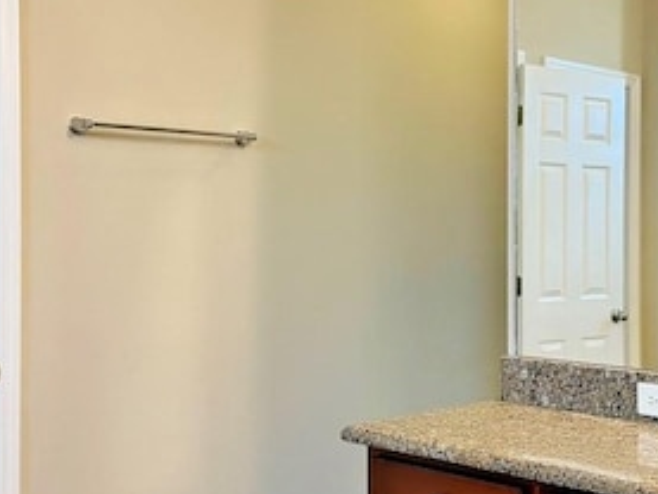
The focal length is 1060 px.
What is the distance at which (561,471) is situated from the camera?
1.93m

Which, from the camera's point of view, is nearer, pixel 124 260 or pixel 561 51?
pixel 561 51

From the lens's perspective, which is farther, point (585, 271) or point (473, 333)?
point (473, 333)

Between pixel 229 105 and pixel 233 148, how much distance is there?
0.46 feet

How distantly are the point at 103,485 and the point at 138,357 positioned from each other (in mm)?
381

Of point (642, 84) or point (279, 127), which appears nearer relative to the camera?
point (642, 84)

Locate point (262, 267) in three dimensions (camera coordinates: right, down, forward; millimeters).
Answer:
(-220, 65, 3554)

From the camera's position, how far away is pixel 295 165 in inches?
143

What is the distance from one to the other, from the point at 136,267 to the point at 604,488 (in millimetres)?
1757

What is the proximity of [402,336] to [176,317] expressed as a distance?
1.02 m

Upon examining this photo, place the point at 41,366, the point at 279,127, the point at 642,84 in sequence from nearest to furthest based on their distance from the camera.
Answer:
the point at 642,84 → the point at 41,366 → the point at 279,127

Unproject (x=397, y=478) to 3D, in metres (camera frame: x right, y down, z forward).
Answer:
(0.14, 0.48, 2.23)

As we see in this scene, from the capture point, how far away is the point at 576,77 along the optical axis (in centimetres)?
261

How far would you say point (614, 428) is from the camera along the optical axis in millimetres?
2306

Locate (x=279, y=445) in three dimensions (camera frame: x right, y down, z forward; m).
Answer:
(-0.17, 0.67, 3.64)

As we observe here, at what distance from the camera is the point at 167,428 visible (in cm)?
332

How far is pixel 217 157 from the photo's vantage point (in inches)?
134

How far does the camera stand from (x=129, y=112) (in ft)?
10.4

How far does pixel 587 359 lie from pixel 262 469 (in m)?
1.44

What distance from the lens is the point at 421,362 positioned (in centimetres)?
409

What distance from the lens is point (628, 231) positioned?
8.24 feet

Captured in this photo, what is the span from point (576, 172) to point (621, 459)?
848mm

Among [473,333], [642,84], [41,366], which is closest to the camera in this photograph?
[642,84]
